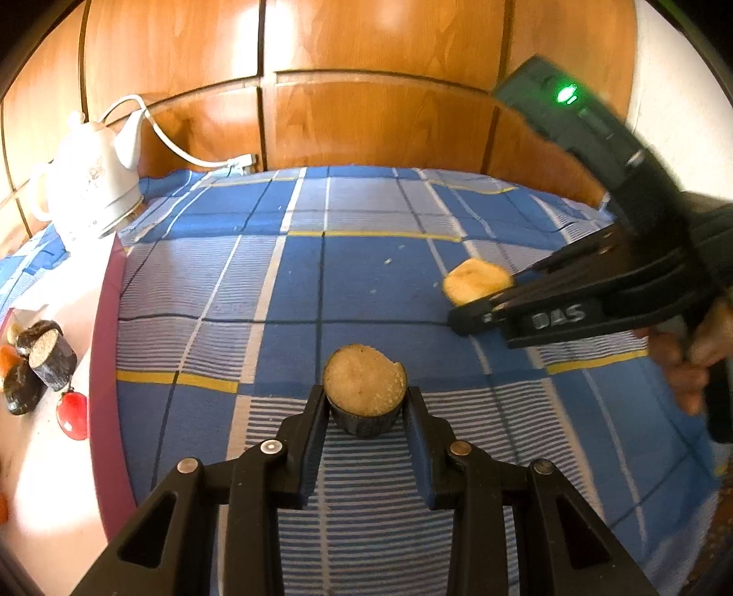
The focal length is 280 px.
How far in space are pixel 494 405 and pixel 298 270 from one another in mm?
159

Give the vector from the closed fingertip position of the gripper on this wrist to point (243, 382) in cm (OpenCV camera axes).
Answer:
(-6.2, -0.3, 0.2)

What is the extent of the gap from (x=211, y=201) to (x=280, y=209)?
0.104 meters

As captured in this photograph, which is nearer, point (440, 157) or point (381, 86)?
point (381, 86)

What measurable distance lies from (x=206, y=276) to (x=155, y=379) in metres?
0.093

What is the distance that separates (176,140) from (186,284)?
0.360 m

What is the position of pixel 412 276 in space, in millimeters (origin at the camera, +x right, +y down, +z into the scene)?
(36, -32, 208)

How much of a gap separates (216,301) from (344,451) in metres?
0.129

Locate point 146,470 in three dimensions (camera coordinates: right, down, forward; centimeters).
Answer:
(-10.3, 7.1, 8.8)

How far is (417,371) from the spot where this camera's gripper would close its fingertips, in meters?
0.034

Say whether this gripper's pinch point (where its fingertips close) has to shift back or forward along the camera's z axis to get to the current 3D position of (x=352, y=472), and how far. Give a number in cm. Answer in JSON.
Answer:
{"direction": "back", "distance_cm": 2.4}

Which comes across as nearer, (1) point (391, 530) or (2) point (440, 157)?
(1) point (391, 530)

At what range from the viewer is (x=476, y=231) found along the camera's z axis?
269 mm

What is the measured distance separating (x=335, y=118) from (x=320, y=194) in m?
0.173

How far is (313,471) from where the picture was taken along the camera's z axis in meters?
0.077

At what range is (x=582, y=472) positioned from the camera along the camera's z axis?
0.100m

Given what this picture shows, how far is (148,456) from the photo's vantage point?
9.3 cm

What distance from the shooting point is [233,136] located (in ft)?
1.140

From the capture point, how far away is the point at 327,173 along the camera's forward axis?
14.02 inches

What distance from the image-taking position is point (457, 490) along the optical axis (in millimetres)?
62

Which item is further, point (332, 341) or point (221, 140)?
point (221, 140)

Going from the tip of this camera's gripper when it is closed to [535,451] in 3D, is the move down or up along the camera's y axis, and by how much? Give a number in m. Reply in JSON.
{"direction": "down", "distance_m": 0.032}

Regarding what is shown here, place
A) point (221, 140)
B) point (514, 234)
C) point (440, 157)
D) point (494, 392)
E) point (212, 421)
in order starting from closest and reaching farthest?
1. point (212, 421)
2. point (494, 392)
3. point (514, 234)
4. point (221, 140)
5. point (440, 157)

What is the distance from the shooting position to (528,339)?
9.4 cm

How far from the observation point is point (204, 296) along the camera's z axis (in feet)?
0.569

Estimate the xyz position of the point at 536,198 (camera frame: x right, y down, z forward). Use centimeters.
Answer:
(25.6, -18.1, 33.4)

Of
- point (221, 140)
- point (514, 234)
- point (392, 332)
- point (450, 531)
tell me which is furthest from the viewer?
point (221, 140)
